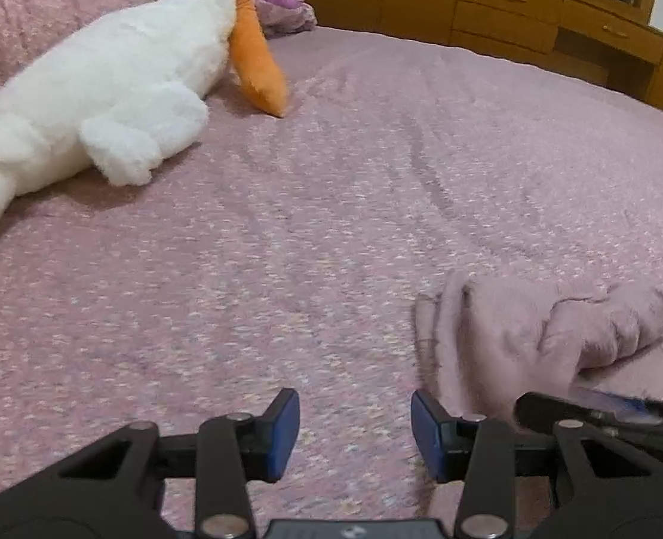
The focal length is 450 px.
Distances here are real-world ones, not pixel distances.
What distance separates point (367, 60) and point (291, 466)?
3.252 ft

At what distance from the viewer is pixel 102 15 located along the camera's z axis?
1.894 feet

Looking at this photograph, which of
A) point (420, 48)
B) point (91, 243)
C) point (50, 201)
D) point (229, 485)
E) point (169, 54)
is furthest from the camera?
point (420, 48)

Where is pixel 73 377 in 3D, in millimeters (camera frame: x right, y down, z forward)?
(-188, 75, 277)

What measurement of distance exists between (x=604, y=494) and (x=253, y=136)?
2.004 feet

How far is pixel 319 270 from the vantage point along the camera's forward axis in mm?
391

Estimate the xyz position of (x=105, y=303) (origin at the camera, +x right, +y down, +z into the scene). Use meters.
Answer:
(-0.191, 0.026, 0.339)

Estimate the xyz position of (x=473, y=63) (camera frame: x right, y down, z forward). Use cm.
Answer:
(41.2, -61.8, 117.2)

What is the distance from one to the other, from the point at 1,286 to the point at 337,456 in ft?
1.128

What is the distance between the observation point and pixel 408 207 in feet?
1.588

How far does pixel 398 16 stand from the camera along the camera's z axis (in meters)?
1.950

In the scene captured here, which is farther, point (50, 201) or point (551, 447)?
point (50, 201)

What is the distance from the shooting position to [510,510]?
0.060m

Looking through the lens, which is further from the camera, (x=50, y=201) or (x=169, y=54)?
(x=169, y=54)

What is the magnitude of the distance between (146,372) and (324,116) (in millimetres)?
510

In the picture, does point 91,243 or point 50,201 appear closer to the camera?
point 91,243

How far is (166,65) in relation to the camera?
0.511 meters

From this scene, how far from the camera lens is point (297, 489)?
0.234 m

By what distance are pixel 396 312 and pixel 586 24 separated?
2256 millimetres

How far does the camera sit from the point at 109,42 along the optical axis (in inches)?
18.31

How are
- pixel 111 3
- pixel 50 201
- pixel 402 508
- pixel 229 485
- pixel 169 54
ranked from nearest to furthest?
pixel 229 485
pixel 402 508
pixel 50 201
pixel 169 54
pixel 111 3

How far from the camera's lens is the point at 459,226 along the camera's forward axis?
1.526ft

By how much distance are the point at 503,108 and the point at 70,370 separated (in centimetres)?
86.6
